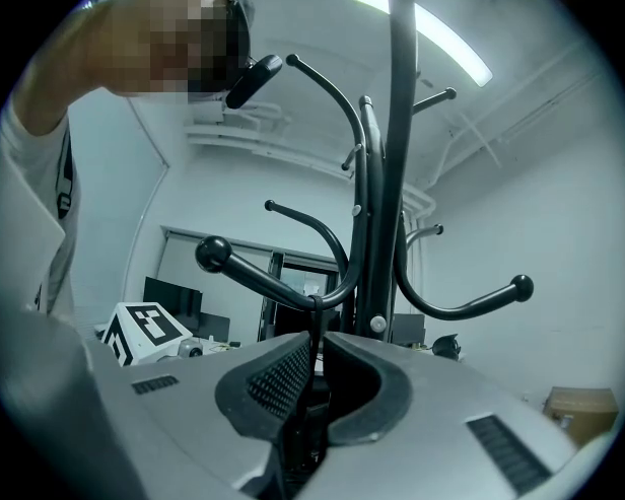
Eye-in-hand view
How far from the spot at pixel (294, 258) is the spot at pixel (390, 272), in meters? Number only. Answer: 1.74
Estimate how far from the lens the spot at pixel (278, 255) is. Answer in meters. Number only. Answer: 1.81
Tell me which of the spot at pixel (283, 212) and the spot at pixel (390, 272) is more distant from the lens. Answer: spot at pixel (283, 212)
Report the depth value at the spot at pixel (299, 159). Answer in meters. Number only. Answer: 1.65
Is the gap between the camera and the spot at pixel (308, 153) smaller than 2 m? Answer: yes
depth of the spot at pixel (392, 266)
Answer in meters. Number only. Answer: 0.11
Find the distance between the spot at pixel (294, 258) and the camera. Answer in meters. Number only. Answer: 1.82
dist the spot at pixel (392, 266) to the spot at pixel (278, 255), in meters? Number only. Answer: 1.77
